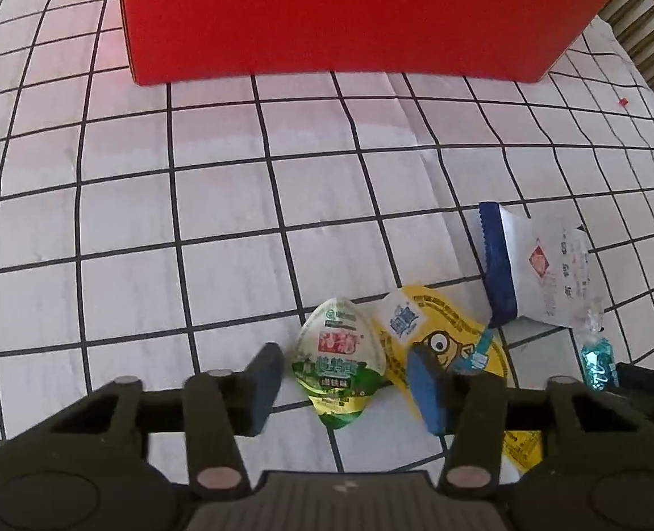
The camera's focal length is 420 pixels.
**Question:** Along the viewing direction, how far away is the spot at pixel (514, 117) (centimeters)?
**Answer:** 24.8 centimeters or so.

**Question:** Which object lies further away from the lens, the spot at pixel (165, 129) or the spot at pixel (329, 322)?
**Answer:** The spot at pixel (165, 129) sits farther back.

**Question:** What distance separates the spot at pixel (208, 146) from the camera (centimeters)?
**Answer:** 19.2 centimeters.

**Question:** Estimate depth: the spot at pixel (534, 159). Use centimeters.
**Answer:** Approximately 23.9 centimeters.

**Question:** depth from camera for the spot at pixel (25, 170)
Use centimeters.
**Answer:** 16.7 centimeters.

